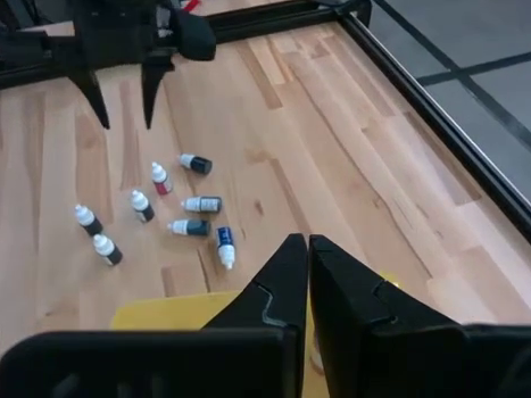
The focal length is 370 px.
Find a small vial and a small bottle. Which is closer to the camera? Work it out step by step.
Small vial: at (195, 163), depth ≈ 48.0 cm
Small bottle: at (139, 200), depth ≈ 42.2 cm
Compare the depths: 42.2 < 48.0
Closer to the camera: small bottle
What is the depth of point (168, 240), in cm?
43.1
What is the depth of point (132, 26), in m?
0.301
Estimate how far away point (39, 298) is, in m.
0.389
